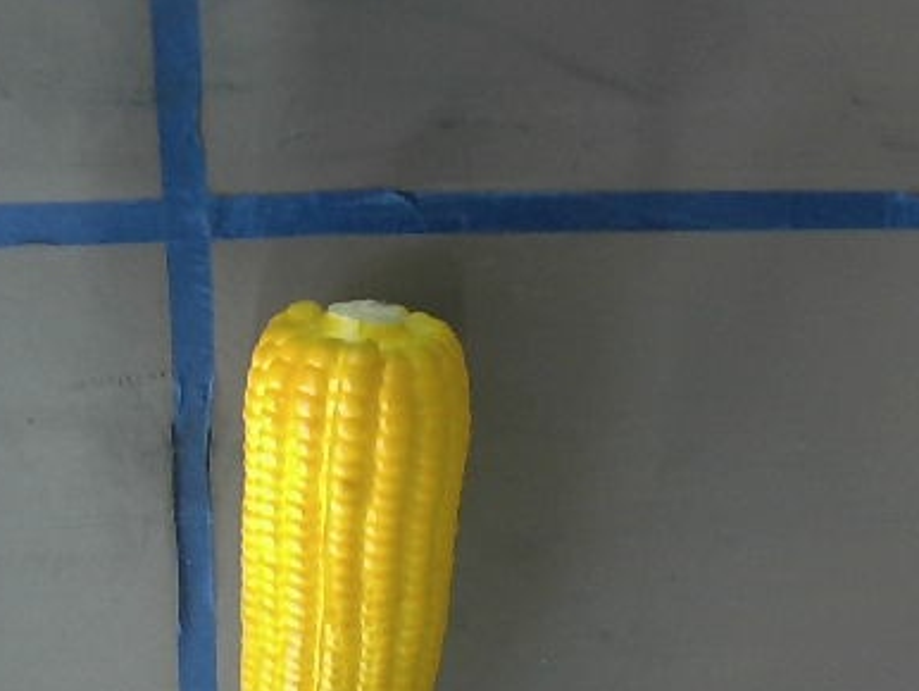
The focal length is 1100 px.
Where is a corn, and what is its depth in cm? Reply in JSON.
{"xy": [355, 420], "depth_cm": 22.7}
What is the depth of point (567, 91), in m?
0.25
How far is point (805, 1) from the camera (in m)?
0.25
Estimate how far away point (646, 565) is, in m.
0.30
